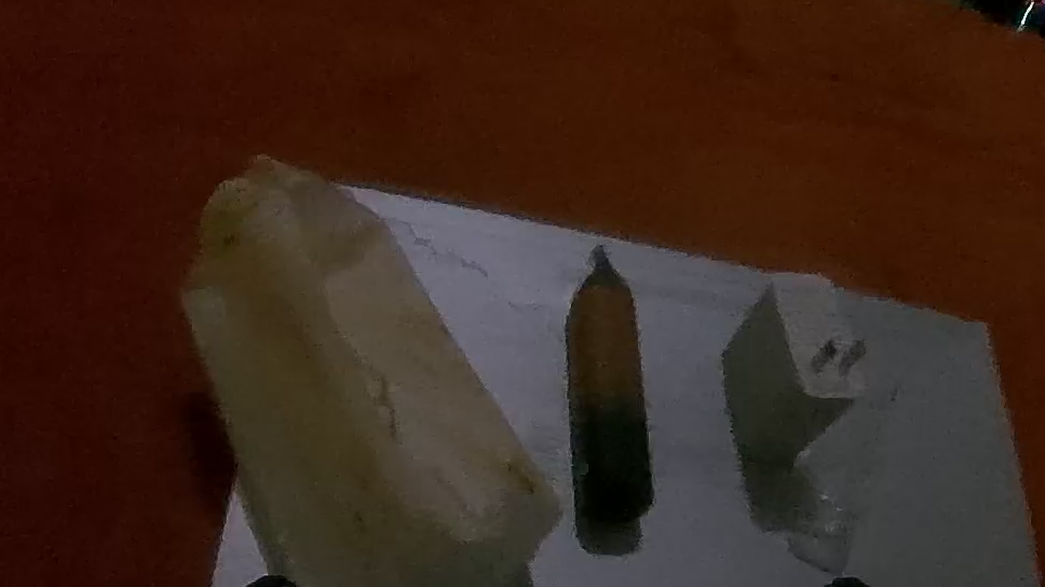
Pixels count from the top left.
depth reading for the white sheet @ (x=913, y=512): 32cm
the brown-to-dark pointed stone @ (x=607, y=392)_width: 3cm
nearer of the brown-to-dark pointed stone @ (x=607, y=392) and the large pale crystal @ (x=352, y=404): The large pale crystal
the orange tabletop @ (x=28, y=134) camera depth: 37cm
